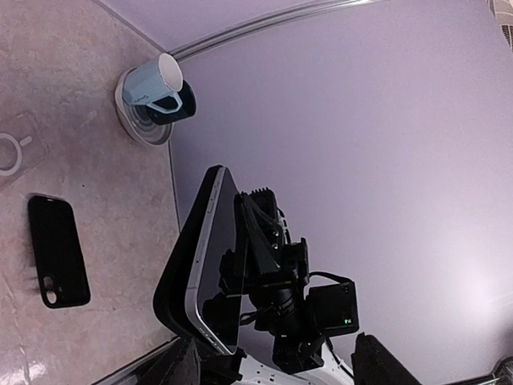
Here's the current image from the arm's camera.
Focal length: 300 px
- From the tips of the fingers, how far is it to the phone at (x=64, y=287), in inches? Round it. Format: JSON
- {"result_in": 14}
